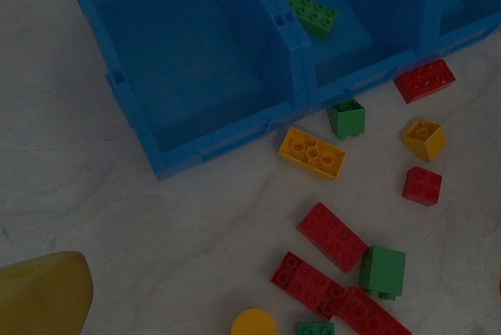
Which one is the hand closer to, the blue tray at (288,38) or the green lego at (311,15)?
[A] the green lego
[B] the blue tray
[B]
